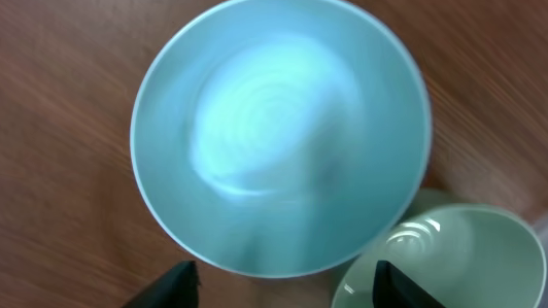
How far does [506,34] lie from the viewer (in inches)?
6.74

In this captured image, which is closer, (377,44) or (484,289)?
(377,44)

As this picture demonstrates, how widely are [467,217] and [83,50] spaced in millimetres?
233

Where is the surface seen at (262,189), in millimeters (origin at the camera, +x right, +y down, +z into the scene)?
(-6, 20, 187)

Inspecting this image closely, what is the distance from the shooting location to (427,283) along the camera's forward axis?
0.222 m

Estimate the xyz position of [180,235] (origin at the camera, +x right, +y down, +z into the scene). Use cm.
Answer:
(-4.0, 3.5, 14.5)

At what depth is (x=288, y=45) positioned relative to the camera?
0.162 m

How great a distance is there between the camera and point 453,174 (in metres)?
0.197

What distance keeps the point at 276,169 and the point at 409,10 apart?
0.105m

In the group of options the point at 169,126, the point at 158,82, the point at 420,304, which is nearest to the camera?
the point at 420,304

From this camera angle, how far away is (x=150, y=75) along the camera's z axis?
0.396ft

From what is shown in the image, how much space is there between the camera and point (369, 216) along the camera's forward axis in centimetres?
15.7

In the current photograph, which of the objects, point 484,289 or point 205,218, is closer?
point 205,218

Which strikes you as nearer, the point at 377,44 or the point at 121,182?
the point at 377,44

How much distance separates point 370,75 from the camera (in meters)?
0.154

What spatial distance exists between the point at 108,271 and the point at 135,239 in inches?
1.10

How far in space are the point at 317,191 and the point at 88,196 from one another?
12.4cm

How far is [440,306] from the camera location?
0.216 feet

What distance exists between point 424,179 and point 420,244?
0.045 metres

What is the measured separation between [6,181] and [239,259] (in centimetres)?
12.8

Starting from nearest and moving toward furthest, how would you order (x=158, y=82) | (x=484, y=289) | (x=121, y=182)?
(x=158, y=82) < (x=121, y=182) < (x=484, y=289)

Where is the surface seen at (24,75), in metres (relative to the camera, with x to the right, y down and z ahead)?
(-0.117, -0.037, 0.160)

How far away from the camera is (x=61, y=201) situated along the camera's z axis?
18.2 centimetres
